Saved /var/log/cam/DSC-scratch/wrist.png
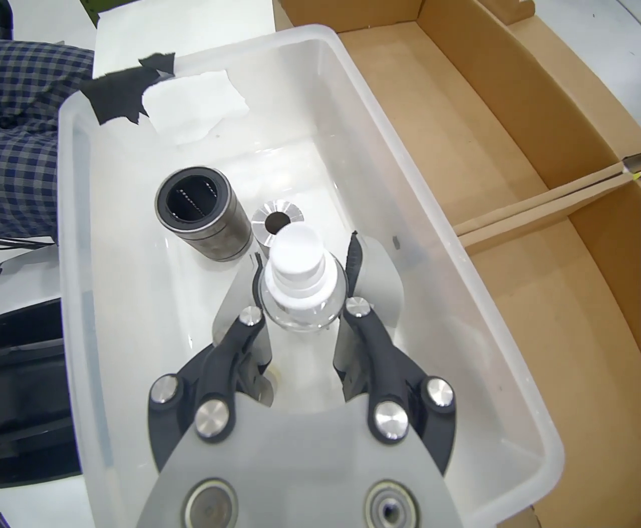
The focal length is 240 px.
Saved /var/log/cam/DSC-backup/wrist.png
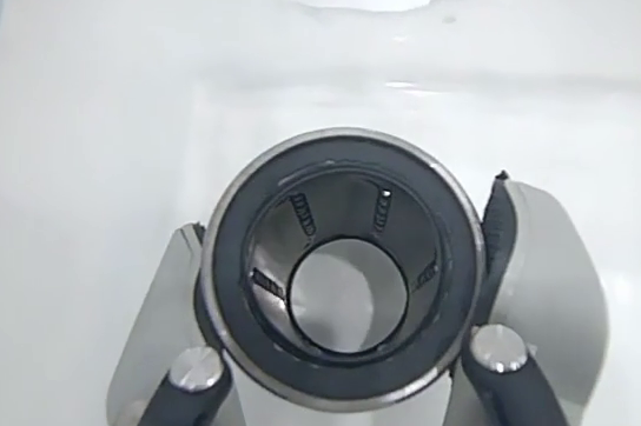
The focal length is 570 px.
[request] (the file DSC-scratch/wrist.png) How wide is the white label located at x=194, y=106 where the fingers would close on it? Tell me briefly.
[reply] The real width of the white label located at x=194, y=106 is roughly 1.8 inches.
